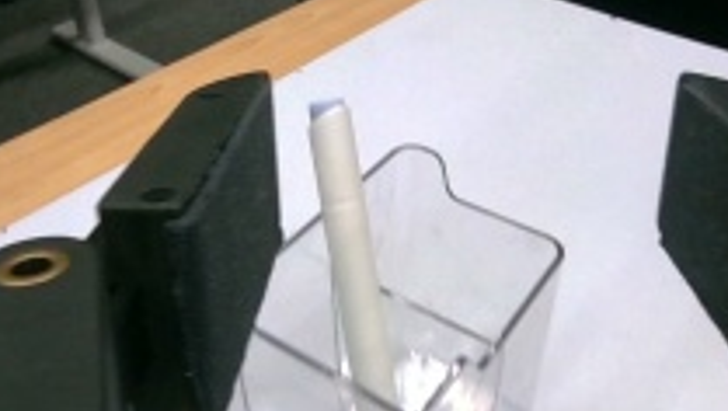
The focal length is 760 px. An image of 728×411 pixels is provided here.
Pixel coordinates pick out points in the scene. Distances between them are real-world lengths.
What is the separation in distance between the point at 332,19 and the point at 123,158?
209 mm

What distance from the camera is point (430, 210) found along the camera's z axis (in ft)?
0.82

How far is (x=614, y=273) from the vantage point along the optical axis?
33.8 cm

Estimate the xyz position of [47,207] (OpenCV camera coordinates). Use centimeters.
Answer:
(-15.4, 0.0, 37.9)

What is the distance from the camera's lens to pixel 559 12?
1.734 ft

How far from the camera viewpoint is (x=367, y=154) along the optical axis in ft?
1.35

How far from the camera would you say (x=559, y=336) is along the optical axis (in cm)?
31.1

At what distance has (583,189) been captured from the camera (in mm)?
382

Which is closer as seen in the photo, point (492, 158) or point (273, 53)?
point (492, 158)

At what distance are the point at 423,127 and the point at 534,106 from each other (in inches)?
2.75

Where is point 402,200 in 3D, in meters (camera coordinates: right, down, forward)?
(0.013, -0.002, 0.250)

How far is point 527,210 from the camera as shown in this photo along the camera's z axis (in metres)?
0.37

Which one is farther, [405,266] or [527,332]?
[405,266]

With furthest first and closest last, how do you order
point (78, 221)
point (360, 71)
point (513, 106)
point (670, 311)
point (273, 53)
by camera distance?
point (273, 53) → point (360, 71) → point (513, 106) → point (78, 221) → point (670, 311)

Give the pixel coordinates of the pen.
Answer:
(353,252)

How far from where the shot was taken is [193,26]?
6.236ft

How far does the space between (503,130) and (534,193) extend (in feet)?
0.18

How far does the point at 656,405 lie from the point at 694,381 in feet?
0.07
